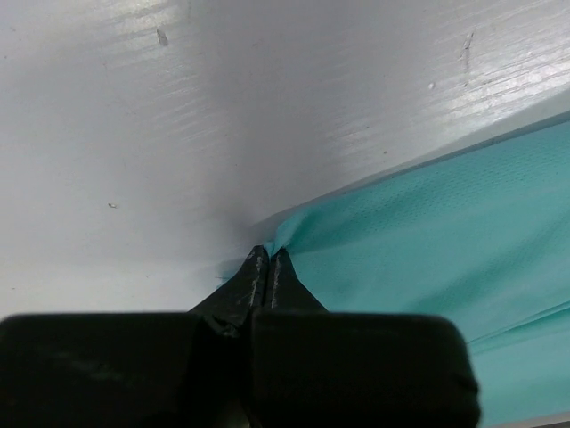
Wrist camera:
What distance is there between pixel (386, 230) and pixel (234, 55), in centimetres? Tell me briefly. Straight-line distance, pixel (386, 230) to pixel (234, 55): 9 cm.
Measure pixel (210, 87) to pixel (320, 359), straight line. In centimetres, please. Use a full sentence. Taking depth into account, pixel (210, 87) and pixel (320, 359) are 10 cm apart.
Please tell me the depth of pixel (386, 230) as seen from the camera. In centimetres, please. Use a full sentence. Pixel (386, 230) is at a depth of 14 cm.
